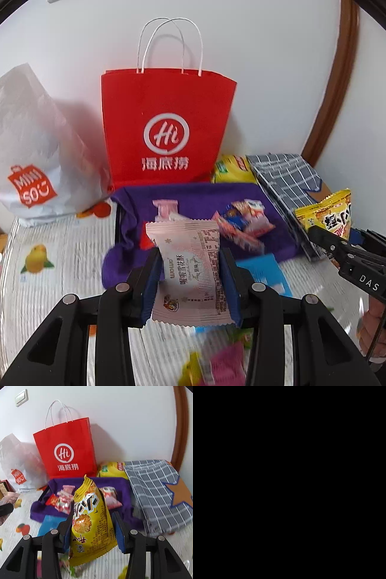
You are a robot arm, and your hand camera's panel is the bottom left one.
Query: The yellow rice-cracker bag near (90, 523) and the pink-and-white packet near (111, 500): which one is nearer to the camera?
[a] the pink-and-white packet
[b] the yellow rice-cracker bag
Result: [b]
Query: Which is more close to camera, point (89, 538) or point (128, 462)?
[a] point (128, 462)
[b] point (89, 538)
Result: [b]
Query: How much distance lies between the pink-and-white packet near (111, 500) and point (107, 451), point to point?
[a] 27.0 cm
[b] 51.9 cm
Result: [a]
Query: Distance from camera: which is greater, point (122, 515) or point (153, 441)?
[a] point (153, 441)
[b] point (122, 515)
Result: [a]
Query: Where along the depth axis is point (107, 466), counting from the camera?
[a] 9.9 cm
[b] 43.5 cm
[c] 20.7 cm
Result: [b]
